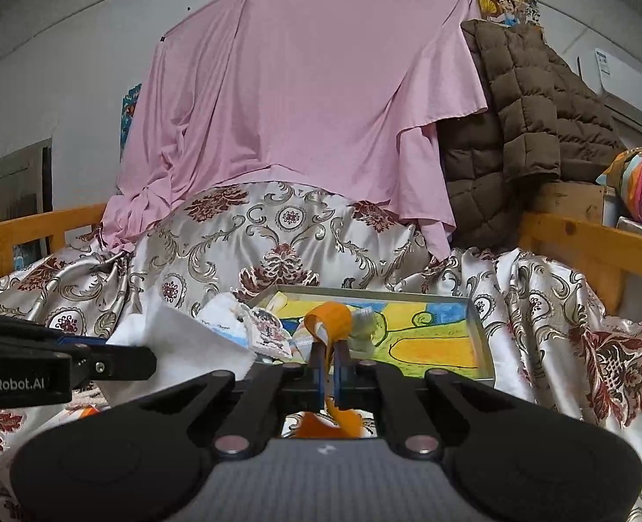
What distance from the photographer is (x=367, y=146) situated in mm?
1007

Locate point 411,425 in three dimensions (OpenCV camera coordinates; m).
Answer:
(0.019, 0.034, 0.059)

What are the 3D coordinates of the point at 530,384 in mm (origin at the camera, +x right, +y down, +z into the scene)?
(215, 125, 264)

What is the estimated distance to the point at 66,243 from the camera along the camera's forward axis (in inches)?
25.31

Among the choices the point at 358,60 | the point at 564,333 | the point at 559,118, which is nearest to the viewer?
the point at 564,333

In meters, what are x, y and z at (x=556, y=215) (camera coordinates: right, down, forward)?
(0.453, -0.092, 0.502)

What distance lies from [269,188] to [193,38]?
0.824 metres

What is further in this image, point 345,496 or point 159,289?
point 159,289

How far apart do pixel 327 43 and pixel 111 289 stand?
103.1 centimetres

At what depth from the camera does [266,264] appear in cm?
60.7

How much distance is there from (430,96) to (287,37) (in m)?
0.606

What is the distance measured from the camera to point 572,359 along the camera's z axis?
25.3 cm

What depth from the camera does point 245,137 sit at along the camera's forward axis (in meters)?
1.018

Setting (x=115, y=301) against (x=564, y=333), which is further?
(x=115, y=301)

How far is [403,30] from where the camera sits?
3.080 ft

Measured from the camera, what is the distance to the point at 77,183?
1135mm

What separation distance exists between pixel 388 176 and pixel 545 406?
83.9cm

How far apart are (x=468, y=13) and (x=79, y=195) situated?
176.6cm

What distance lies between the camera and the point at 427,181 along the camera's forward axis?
2.359ft

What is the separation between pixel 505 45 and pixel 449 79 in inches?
7.26

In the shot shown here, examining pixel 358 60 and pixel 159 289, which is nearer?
pixel 159 289

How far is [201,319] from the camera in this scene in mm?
382

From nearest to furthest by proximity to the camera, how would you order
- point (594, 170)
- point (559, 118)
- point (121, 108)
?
point (594, 170), point (559, 118), point (121, 108)
